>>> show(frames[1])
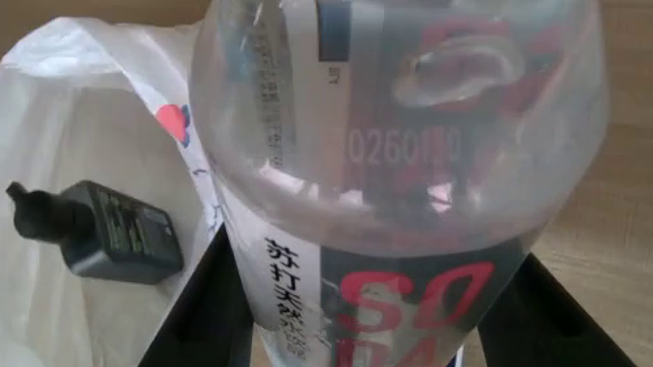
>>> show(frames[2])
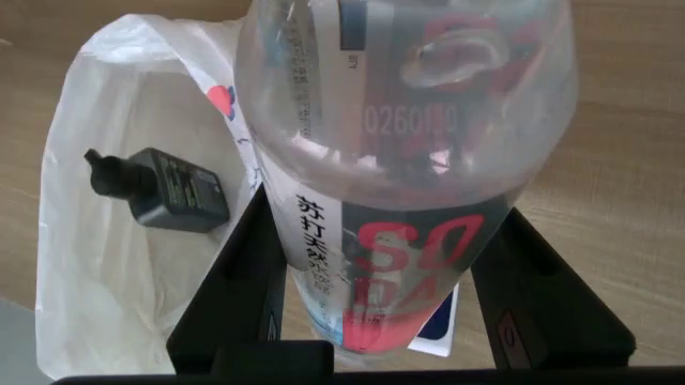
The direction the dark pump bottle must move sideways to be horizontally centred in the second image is right.
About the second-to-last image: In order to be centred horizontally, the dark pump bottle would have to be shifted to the right.
